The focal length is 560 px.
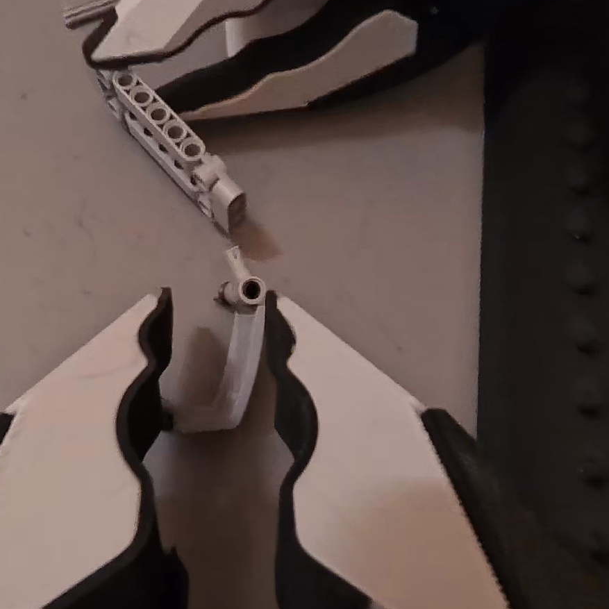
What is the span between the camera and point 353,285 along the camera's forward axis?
0.658 feet

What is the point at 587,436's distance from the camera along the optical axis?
7.02 inches

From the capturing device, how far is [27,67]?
0.651 feet

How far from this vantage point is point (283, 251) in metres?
0.198

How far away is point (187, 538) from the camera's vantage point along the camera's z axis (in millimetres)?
147

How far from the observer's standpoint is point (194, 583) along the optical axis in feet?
0.468

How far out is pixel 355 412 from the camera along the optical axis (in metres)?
0.095

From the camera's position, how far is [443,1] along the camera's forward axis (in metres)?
0.197
